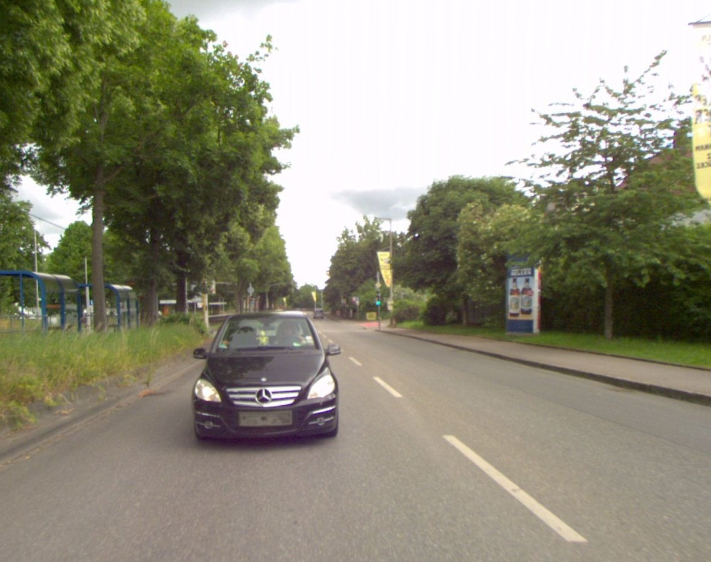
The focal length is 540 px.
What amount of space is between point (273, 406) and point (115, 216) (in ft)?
44.9

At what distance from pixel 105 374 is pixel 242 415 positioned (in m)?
5.71

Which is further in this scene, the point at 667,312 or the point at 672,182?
the point at 667,312

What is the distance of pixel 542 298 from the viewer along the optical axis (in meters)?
29.2

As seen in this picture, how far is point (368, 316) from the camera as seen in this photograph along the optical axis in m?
77.0

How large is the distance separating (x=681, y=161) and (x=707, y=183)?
628 centimetres

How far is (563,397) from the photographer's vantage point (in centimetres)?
1063

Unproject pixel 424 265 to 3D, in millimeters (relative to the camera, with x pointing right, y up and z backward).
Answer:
(4281, 872, -35929)

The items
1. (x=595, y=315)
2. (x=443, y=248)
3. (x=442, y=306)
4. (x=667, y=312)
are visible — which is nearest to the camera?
(x=667, y=312)

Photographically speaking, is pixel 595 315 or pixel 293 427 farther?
pixel 595 315

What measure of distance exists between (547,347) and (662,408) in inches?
436

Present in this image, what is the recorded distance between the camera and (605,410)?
367 inches

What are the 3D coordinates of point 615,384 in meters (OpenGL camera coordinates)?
(5.39, -2.21, -11.82)

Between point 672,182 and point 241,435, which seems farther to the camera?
point 672,182

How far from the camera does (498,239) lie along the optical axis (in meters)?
26.5

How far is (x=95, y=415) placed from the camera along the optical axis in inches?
322

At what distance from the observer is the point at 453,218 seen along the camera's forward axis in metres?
33.9

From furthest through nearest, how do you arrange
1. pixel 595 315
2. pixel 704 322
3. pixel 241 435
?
pixel 595 315 > pixel 704 322 > pixel 241 435

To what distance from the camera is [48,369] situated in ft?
26.3

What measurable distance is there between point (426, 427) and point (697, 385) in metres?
6.77

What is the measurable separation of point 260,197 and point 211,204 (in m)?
1.60

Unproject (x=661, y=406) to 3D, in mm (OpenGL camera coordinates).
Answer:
(5387, -2269, -10083)

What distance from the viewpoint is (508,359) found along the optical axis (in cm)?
1757
